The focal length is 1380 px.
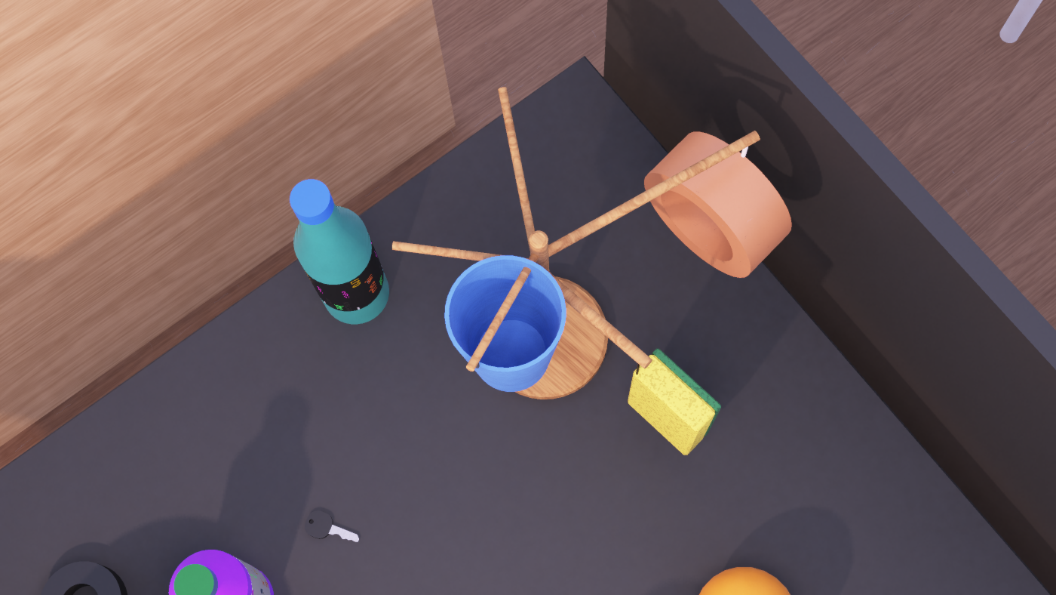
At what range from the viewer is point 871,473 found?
3.880ft

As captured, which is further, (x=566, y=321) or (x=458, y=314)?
(x=566, y=321)

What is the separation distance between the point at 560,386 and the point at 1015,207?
1085 mm

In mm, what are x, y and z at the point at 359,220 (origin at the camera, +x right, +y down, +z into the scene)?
(-135, -61, 1110)

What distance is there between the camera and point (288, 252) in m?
2.028

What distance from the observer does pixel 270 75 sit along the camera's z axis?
63.72 inches

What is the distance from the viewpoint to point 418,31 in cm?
176.5

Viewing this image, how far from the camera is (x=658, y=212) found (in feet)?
3.728

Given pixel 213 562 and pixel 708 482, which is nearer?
pixel 213 562

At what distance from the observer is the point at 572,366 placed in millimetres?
1204

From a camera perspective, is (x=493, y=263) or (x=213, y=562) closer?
(x=493, y=263)

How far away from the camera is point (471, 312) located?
1026 mm

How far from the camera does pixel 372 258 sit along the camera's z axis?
114.0 centimetres

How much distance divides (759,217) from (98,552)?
2.045ft

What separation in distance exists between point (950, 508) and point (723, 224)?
339mm

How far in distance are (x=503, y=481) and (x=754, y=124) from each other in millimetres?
369

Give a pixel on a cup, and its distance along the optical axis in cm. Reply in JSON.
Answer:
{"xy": [518, 327], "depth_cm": 107.4}

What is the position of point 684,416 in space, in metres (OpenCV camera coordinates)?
(0.119, 0.091, 1.055)

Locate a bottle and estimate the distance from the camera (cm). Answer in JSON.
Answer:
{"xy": [337, 255], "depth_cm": 108.7}
